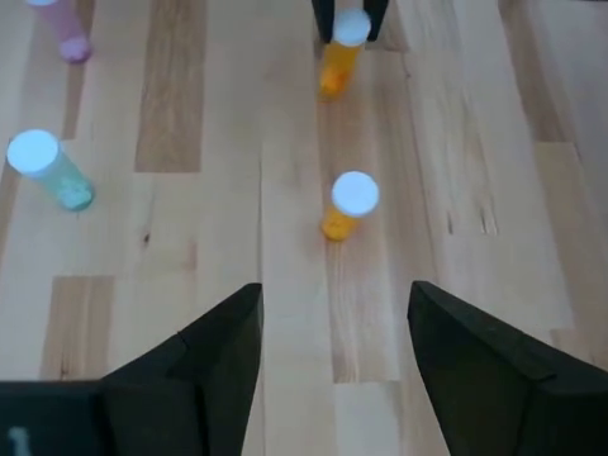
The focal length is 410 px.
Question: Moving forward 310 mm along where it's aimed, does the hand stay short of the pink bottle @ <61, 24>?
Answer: no

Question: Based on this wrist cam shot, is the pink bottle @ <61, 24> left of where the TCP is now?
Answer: yes

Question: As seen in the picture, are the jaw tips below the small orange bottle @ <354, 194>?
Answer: yes

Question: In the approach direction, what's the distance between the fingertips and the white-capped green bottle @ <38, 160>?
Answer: 0.125 m

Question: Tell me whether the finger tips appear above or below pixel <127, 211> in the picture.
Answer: below

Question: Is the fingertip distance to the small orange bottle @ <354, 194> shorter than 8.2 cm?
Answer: no

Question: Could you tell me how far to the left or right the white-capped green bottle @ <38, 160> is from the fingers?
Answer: left by 0.154 m

